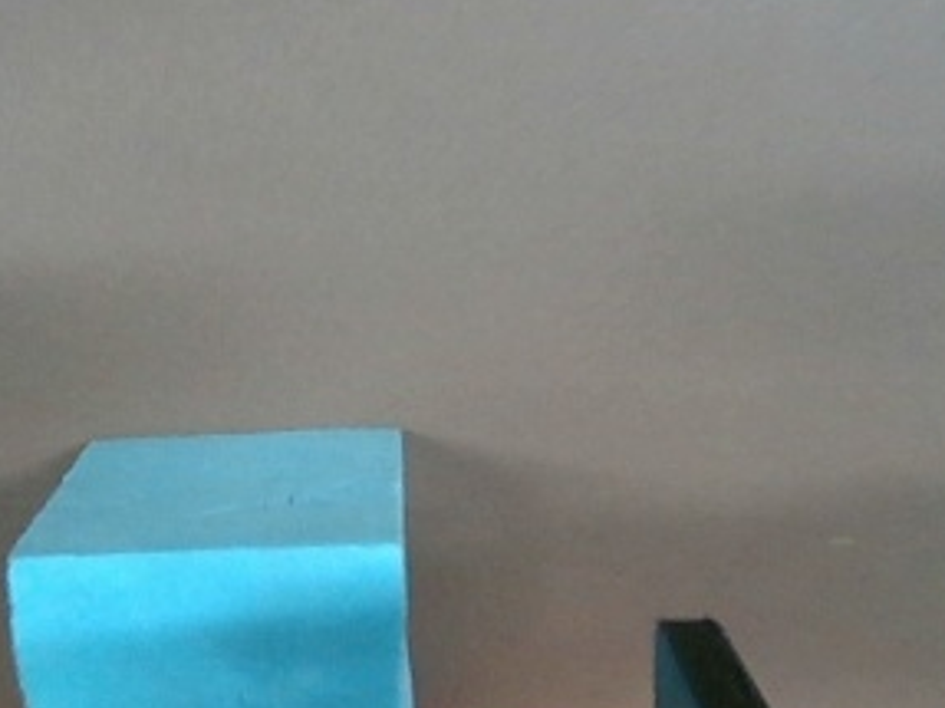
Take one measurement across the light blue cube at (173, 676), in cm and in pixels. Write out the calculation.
True size ≈ 5.7 cm
Edges: (22, 683), (407, 667)
Apparent size = sqrt((407 - 22)^2 + (683 - 667)^2) = 385 px
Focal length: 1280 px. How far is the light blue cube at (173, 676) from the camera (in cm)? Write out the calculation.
Distance from the camera = focal length * true size / apparent size = 1280 * 5.7 / 385 = 19.0 cm
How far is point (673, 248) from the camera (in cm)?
24.9
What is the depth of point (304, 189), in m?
0.249
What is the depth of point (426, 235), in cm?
24.9
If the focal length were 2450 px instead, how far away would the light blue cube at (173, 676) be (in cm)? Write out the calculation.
Distance from the camera = focal length * true size / apparent size = 2450 * 5.7 / 385 = 36.3 cm
